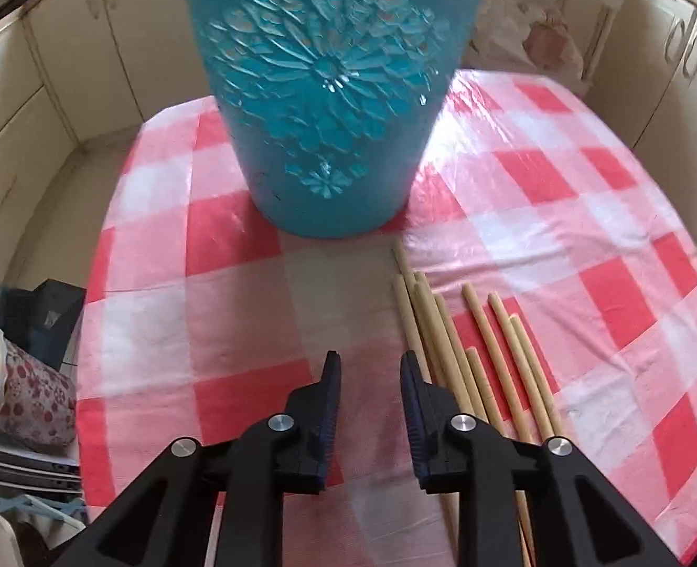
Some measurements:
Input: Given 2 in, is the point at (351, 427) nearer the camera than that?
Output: nope
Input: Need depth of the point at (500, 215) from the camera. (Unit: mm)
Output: 182 mm
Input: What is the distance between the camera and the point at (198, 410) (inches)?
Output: 4.9 in
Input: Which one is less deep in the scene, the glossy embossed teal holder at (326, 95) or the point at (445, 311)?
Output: the glossy embossed teal holder at (326, 95)
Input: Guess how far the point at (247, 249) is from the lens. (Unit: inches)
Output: 6.6 in
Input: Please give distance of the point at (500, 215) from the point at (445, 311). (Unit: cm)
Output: 7.9 cm
